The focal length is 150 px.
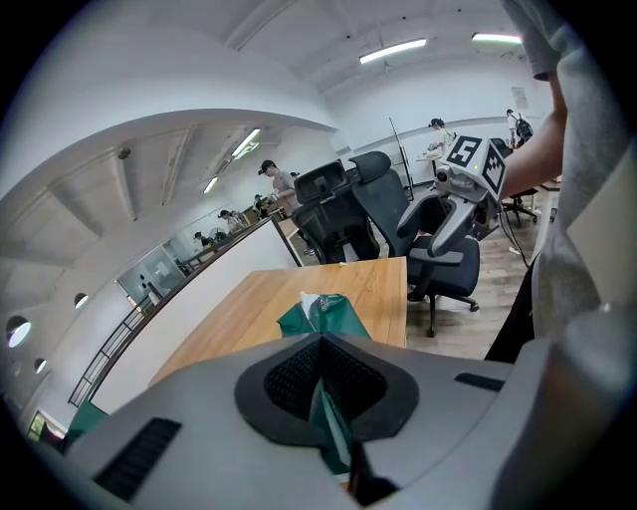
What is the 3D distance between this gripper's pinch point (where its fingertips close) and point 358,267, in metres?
0.503

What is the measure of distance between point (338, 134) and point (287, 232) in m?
3.353

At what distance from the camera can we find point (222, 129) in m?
2.693

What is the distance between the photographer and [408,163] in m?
3.011

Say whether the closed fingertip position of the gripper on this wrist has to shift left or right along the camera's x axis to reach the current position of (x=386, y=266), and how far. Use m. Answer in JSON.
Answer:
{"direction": "right", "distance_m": 0.242}

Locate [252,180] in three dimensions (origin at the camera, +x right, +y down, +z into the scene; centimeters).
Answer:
(-239.1, -275.0, 485.6)

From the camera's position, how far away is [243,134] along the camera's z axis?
10.993 feet

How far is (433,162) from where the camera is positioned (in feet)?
8.796

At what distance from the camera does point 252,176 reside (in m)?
4.782

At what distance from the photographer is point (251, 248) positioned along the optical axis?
1.102 m

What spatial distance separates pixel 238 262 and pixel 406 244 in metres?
1.161

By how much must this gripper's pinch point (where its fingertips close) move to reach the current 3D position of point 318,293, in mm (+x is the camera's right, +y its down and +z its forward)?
(-9, 87, 449)

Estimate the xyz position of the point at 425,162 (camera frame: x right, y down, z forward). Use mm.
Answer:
(2571, -2252, 2809)

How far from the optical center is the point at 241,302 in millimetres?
746

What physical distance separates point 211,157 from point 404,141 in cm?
566.8

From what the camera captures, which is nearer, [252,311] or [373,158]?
[252,311]

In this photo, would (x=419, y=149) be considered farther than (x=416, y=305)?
Yes

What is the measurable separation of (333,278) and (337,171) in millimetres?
611

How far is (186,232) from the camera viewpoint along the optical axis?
15.383 feet

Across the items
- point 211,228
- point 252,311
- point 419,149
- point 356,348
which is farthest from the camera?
point 211,228

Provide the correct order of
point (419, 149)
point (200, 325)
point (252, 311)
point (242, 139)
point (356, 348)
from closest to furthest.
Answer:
point (356, 348) < point (252, 311) < point (200, 325) < point (419, 149) < point (242, 139)

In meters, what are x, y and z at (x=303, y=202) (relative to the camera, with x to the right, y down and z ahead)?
(-0.096, -0.339, 0.910)

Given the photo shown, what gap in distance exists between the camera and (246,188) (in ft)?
16.743

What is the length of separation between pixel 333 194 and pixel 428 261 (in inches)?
23.69

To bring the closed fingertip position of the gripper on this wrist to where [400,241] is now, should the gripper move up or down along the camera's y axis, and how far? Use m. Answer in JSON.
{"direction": "up", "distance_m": 0.145}

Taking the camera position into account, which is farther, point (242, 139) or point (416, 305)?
point (242, 139)

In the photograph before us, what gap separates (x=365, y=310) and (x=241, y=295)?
0.721m
